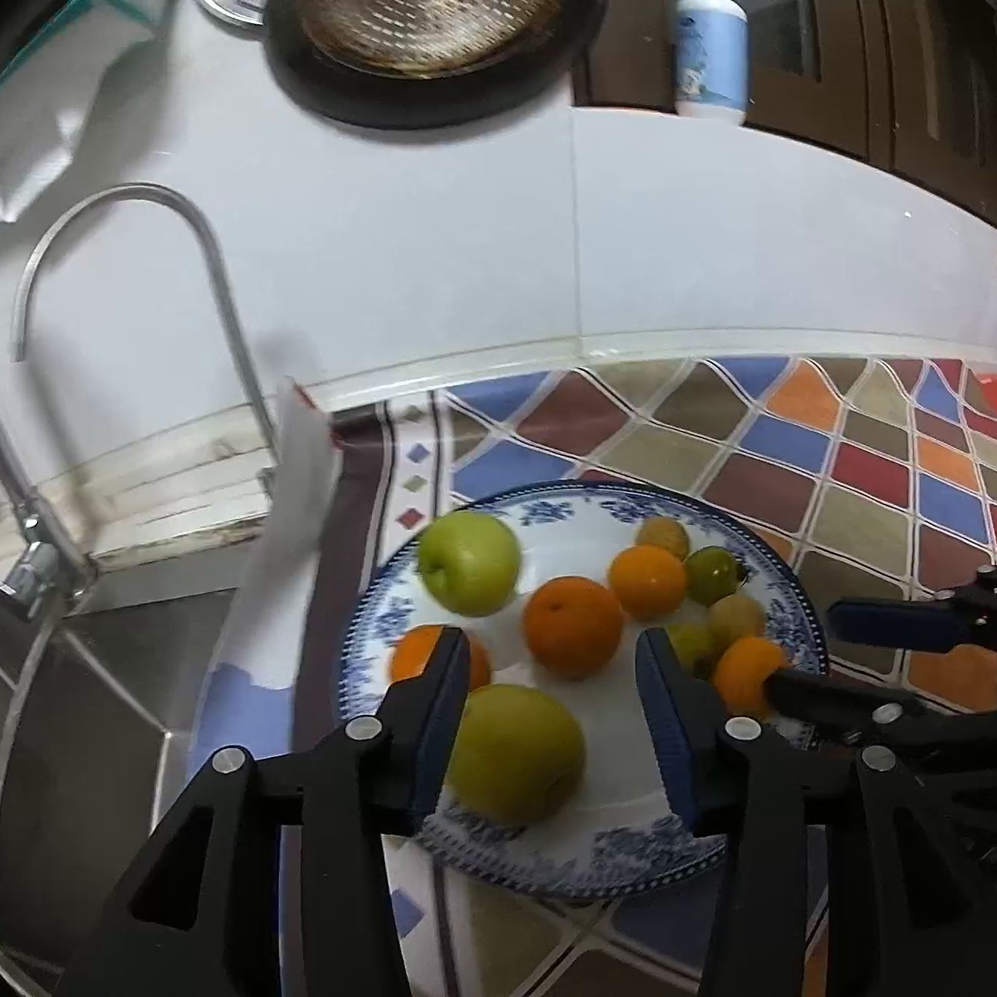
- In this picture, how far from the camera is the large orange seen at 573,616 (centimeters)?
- 18.2 cm
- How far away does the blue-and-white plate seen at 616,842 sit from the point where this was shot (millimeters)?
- 134 mm
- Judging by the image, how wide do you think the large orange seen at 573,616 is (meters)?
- 0.040 m
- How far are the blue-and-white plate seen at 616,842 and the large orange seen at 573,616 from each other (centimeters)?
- 8.8 cm
